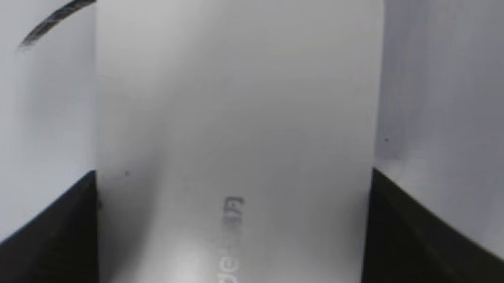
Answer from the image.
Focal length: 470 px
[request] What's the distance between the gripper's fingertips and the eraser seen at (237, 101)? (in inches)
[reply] about 1.3 in
